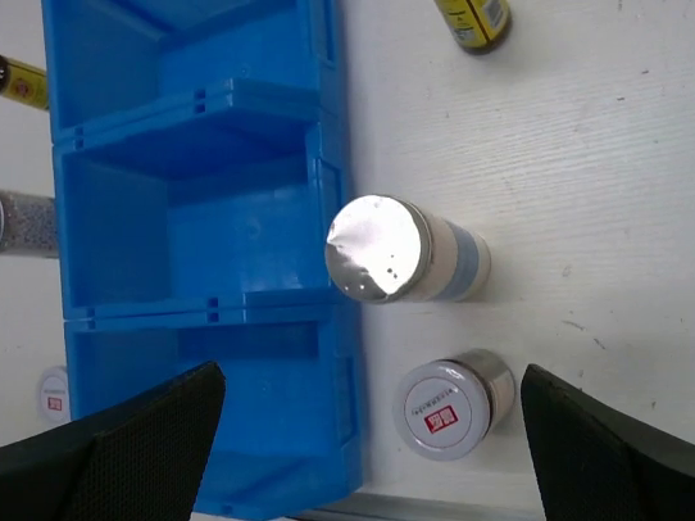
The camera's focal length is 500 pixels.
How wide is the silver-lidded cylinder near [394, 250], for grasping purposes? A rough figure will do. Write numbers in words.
Five centimetres.
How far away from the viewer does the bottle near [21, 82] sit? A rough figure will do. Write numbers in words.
Forty-eight centimetres.
